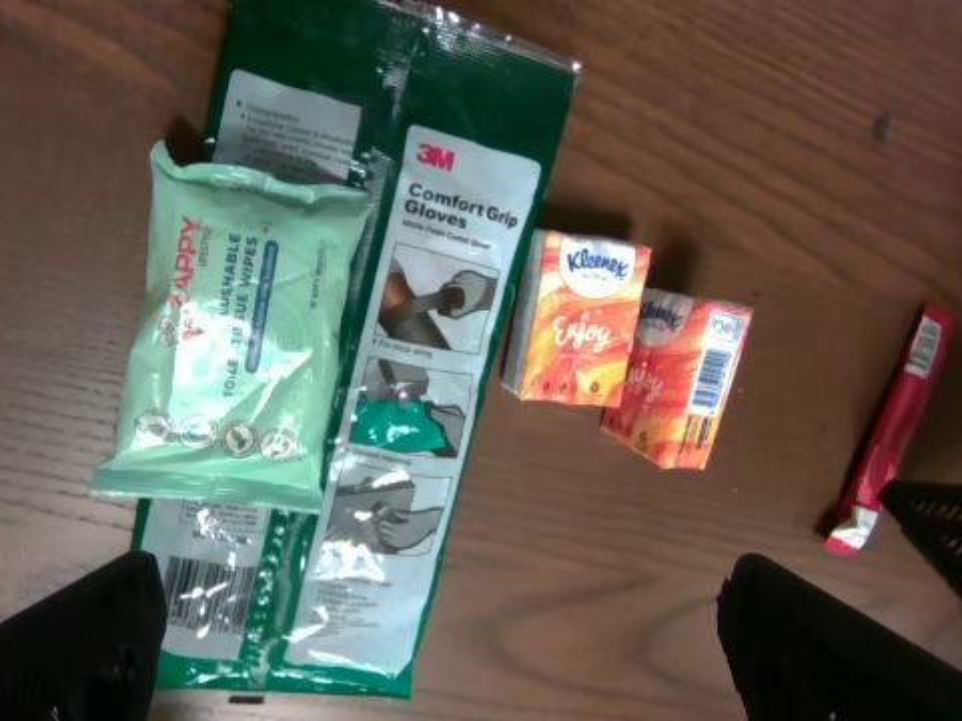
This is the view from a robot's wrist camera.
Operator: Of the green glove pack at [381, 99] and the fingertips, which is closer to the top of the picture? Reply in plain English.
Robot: The green glove pack at [381, 99] is nearer the top of the picture than the fingertips.
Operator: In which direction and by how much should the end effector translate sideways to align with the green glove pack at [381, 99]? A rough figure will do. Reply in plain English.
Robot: The left/right gap between the gripper fingers and the green glove pack at [381, 99] measures 1 in to the left.
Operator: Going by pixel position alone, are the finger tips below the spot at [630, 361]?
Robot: Yes.
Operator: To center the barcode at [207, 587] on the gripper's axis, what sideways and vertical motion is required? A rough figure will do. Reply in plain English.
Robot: The sideways and vertical offset from the gripper's axis to the barcode at [207, 587] is 4 in to the left and 5 in down.
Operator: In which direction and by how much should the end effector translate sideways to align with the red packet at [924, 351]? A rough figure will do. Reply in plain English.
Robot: The left/right gap between the gripper fingers and the red packet at [924, 351] measures 11 in to the right.
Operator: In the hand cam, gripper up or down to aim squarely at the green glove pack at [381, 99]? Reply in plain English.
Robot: To face the green glove pack at [381, 99] head-on, the arm should shift in its camera frame up.
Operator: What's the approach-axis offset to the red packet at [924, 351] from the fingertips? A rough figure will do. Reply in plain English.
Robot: In the pointing direction, the distance still to close between the jaws and the red packet at [924, 351] is 11 in.
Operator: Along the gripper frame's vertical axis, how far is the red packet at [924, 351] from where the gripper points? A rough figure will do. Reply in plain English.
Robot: For the arm to point straight at the red packet at [924, 351], its up/down shift in the tool frame is 3 in down.
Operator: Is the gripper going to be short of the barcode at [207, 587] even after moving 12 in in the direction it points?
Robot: no
